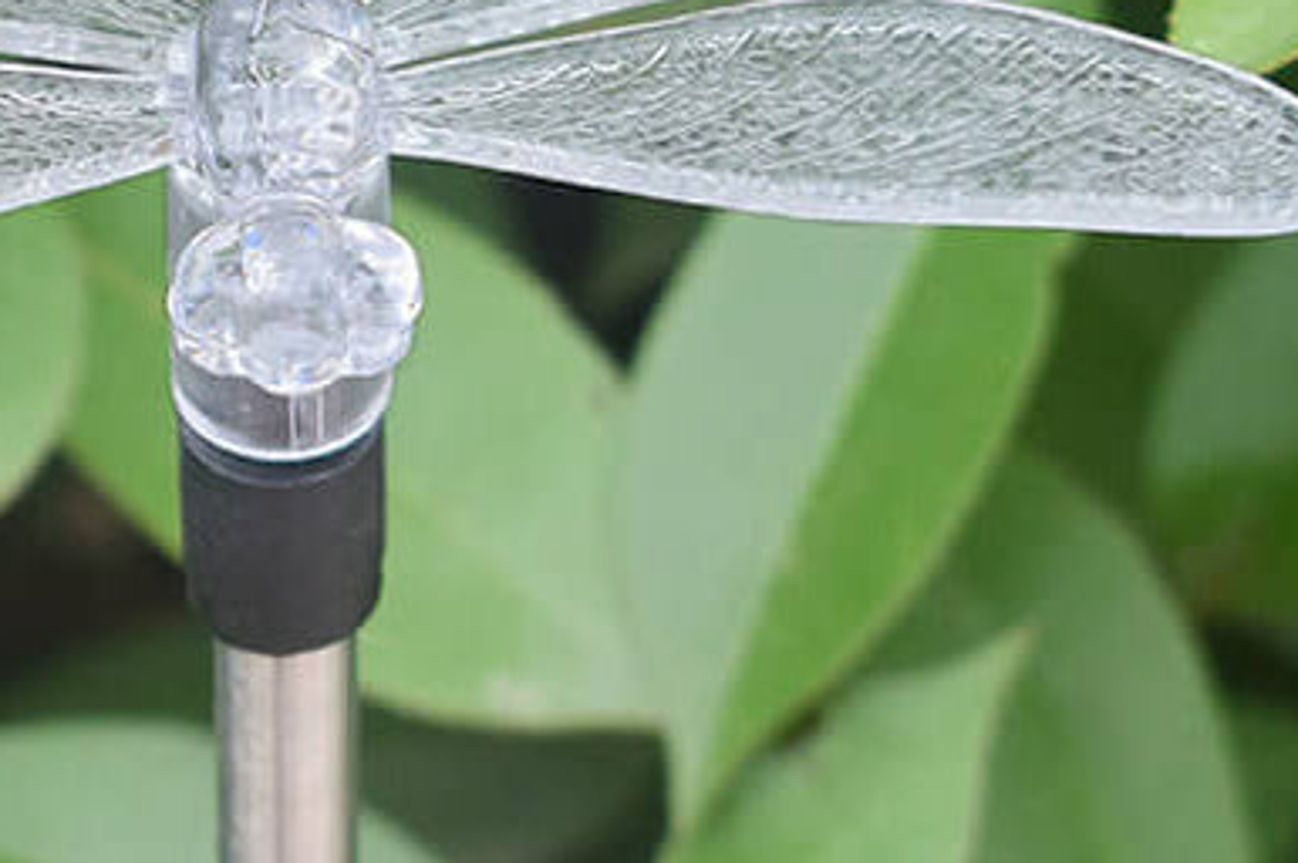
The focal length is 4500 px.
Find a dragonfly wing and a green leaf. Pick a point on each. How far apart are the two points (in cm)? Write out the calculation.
Dragonfly wing: at (891, 116), depth ≈ 23.9 cm
Green leaf: at (807, 453), depth ≈ 32.1 cm
Difference across the image ≈ 2.6 cm
Depth difference = 32.1 − 23.9 = 8.2 cm
Total distance = √(difference across the image² + depth difference²) = √(2.6² + 8.2²) = 8.6 cm
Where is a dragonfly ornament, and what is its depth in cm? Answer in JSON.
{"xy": [291, 52], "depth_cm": 23.6}
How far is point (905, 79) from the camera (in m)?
0.24
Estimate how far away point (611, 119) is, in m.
0.25
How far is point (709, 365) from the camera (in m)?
0.32
